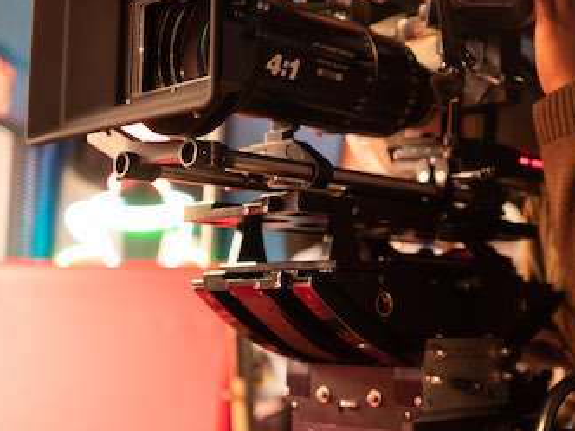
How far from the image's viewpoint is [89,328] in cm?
195

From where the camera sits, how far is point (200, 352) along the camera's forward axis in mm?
1886

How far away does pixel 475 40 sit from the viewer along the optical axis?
100cm

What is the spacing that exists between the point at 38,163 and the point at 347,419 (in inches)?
199

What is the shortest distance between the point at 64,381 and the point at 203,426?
1.06 feet

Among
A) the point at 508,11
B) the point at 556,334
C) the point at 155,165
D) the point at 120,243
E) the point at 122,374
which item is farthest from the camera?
the point at 120,243

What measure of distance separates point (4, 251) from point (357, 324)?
4.57 meters

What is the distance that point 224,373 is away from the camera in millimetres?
1863

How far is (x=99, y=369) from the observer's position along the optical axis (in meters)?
1.93

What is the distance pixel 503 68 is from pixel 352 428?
44 centimetres

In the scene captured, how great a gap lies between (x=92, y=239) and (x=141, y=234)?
141 inches

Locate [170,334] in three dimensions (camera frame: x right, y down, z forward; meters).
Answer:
(-0.24, 0.25, 1.91)

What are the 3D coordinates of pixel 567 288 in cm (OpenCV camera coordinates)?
(38, 10, 116)

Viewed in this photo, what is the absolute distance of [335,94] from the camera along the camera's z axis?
2.92 ft

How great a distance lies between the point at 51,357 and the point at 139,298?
8.9 inches

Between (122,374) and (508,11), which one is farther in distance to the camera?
(122,374)

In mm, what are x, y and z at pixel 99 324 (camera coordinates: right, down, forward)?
(-396, 232, 1950)

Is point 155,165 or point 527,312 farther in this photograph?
point 527,312

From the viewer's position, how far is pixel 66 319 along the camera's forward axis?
196 centimetres

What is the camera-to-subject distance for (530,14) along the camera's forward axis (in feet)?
3.23

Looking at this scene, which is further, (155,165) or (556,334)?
(556,334)

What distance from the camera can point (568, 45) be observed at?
38.9 inches

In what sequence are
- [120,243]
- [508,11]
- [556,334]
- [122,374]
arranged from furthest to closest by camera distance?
1. [120,243]
2. [122,374]
3. [556,334]
4. [508,11]
